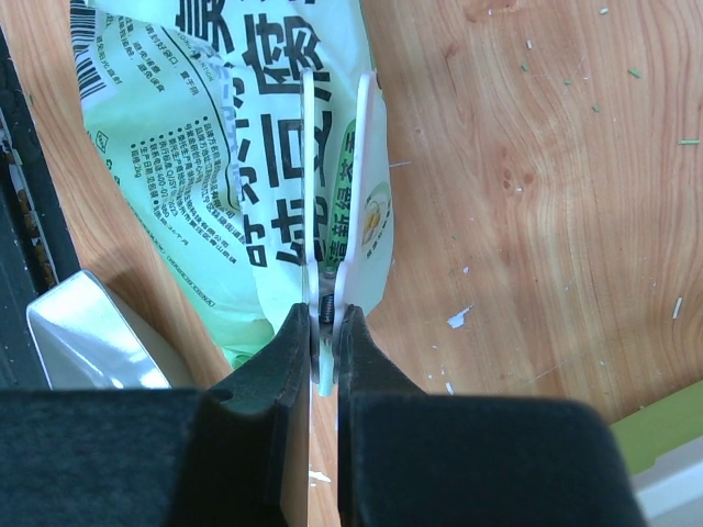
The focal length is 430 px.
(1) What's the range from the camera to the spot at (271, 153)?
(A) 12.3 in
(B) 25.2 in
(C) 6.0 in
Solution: C
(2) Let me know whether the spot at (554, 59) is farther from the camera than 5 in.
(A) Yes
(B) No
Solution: A
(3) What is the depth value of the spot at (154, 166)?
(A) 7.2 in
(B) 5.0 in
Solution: A
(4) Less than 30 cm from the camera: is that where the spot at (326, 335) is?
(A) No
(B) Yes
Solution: B
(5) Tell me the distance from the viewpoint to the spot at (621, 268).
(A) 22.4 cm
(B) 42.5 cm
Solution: A
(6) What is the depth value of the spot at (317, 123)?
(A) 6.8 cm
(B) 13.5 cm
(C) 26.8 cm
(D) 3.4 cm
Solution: B
